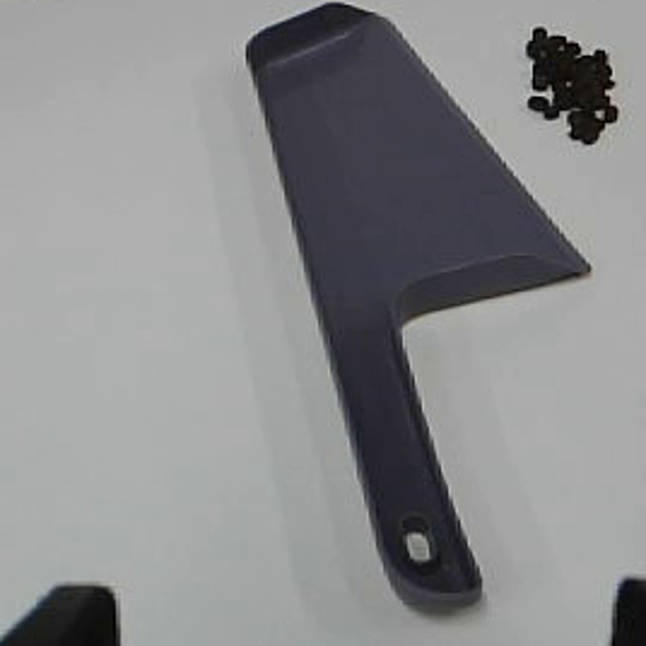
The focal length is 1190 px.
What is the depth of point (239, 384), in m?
0.48
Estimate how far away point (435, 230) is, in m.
0.53
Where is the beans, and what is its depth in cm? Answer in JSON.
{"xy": [574, 83], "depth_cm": 58.8}
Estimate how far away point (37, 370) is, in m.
0.50
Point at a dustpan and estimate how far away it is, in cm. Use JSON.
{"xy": [401, 251], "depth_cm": 52.1}
